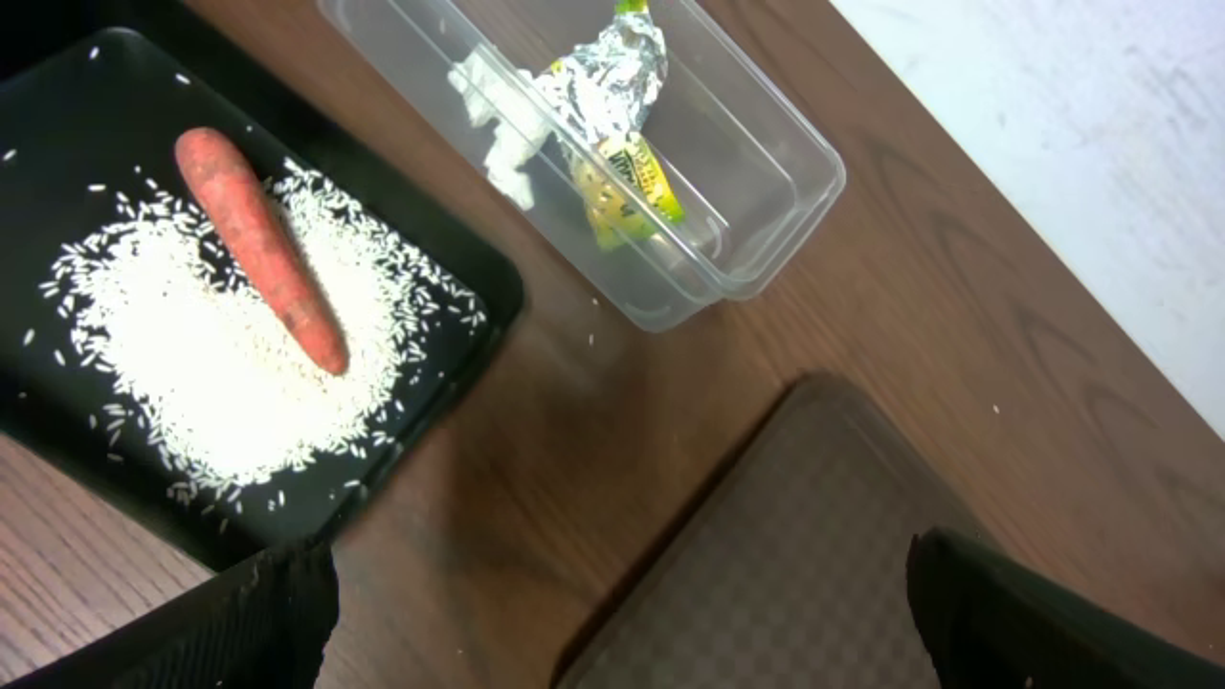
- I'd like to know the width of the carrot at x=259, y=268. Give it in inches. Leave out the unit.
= 1.1
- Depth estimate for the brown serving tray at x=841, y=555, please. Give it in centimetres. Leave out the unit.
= 38.9
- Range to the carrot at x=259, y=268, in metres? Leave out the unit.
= 0.290
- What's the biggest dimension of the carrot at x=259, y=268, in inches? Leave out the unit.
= 5.3
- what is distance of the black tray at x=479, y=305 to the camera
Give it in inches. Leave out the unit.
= 13.7
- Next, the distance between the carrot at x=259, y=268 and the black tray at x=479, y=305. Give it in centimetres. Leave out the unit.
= 10.8
